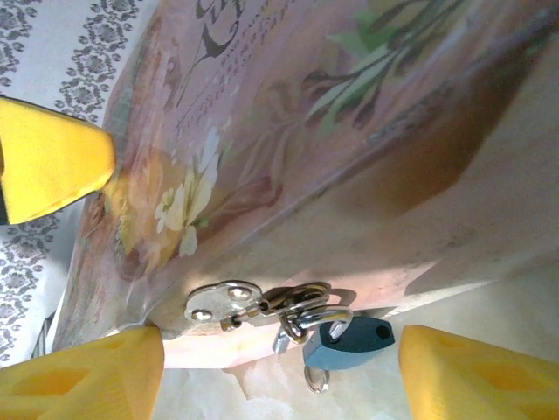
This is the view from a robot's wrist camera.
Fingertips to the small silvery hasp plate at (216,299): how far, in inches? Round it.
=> 1 in.
